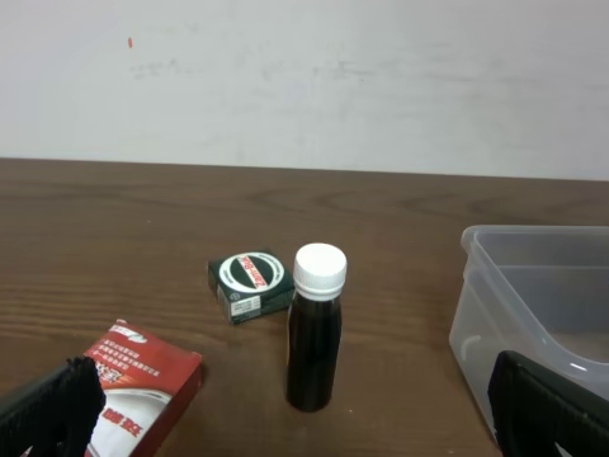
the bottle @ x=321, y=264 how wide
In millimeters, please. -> 31 mm.
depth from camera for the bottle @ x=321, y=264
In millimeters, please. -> 230 mm.
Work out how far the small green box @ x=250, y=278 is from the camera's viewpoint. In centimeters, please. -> 35.1 cm.
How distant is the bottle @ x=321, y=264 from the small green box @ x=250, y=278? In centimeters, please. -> 13.3 cm.
